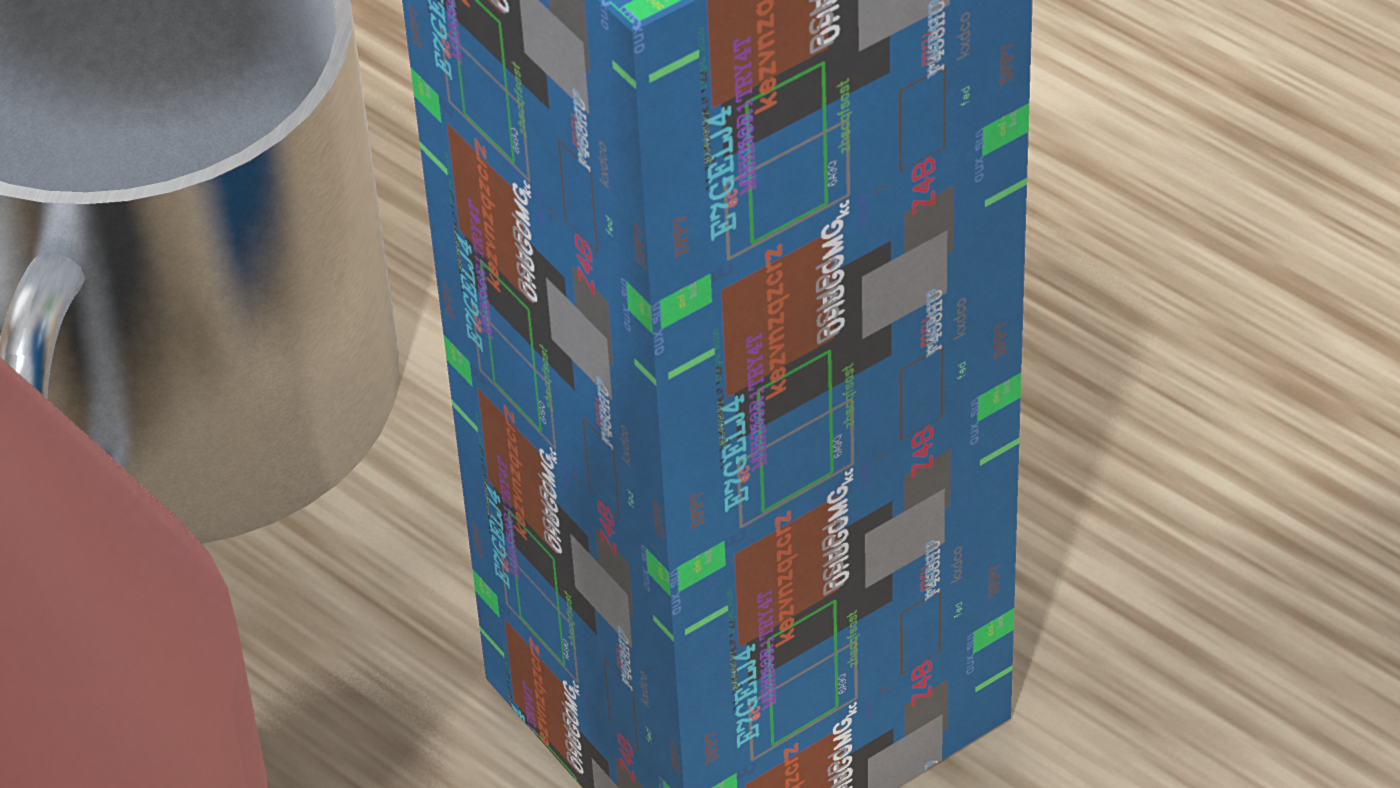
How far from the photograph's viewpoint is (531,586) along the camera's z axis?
0.71 metres

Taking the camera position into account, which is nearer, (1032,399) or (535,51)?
(535,51)

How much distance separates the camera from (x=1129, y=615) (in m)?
0.76

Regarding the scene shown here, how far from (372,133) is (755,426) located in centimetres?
24.4

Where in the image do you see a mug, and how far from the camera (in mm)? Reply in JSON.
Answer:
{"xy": [207, 271], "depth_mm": 728}

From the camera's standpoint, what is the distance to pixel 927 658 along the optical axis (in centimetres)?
71.0

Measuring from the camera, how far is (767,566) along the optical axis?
26.03 inches

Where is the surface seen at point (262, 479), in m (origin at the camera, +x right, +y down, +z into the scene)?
(-0.085, 0.017, 0.772)

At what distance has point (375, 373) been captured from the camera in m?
0.79

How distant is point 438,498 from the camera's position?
0.79m

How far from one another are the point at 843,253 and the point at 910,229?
0.01 meters

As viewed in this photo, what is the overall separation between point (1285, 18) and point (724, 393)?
0.29 meters

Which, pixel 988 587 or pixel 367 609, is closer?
pixel 988 587

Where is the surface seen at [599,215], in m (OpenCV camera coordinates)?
(-0.015, -0.027, 0.600)

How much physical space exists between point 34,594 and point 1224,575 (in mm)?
334

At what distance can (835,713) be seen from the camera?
702mm

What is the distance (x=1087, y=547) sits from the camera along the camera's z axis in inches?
30.31

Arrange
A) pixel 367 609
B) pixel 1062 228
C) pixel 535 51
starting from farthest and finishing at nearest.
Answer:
1. pixel 1062 228
2. pixel 367 609
3. pixel 535 51
